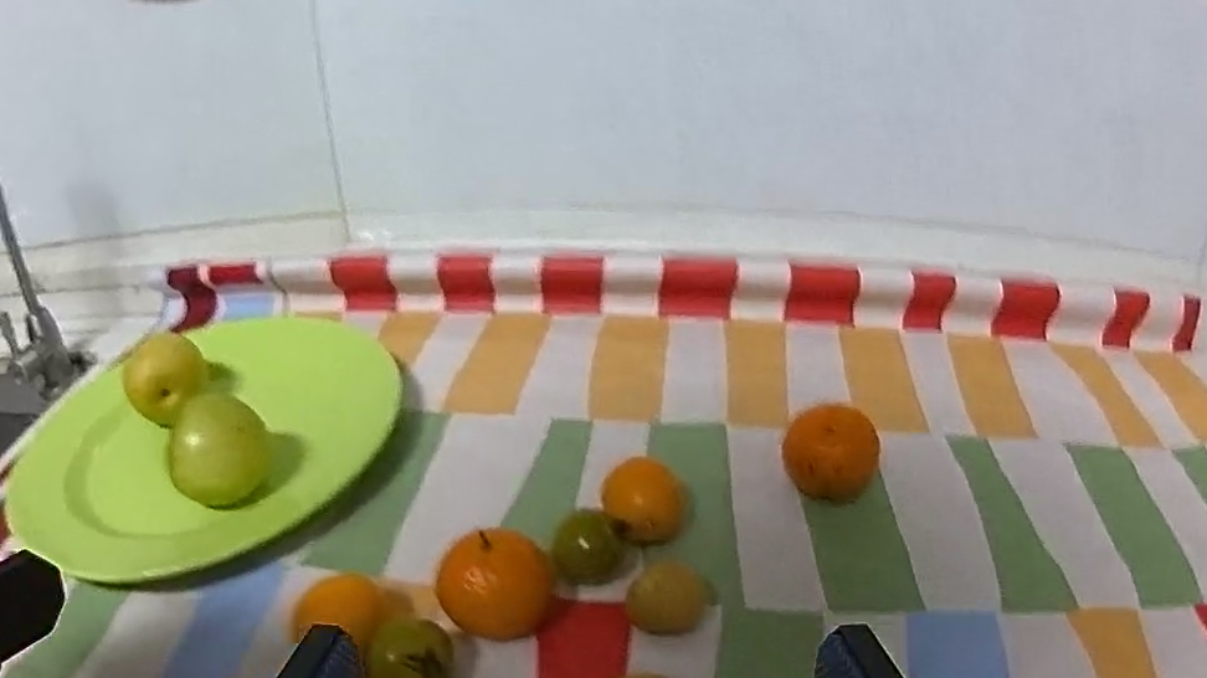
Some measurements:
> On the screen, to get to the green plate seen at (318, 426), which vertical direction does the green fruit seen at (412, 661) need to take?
up
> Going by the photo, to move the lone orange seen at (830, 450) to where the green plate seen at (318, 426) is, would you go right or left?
left
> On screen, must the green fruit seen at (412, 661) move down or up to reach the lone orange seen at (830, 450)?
up
